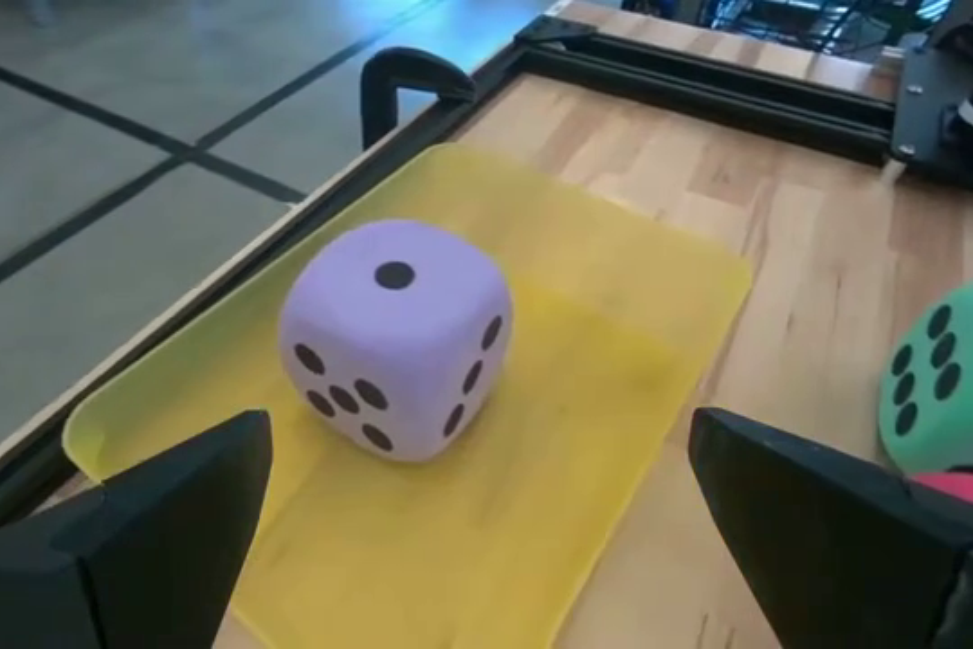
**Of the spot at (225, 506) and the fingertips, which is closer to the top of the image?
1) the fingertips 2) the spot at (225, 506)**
1)

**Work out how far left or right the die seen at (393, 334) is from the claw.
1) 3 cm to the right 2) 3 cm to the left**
2)

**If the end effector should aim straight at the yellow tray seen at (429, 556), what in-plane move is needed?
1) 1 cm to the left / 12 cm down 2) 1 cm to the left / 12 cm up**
1)

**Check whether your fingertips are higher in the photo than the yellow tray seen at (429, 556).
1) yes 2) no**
1)

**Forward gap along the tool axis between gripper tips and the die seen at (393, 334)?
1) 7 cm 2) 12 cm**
2)

